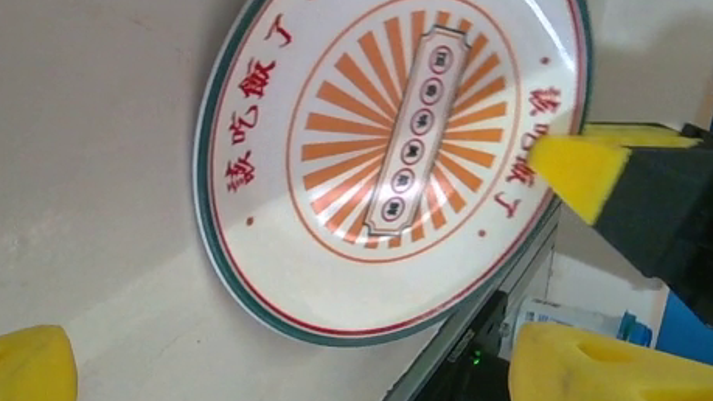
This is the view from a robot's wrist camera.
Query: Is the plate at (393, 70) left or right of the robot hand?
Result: Right
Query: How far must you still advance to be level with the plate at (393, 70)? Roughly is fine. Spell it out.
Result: Six inches
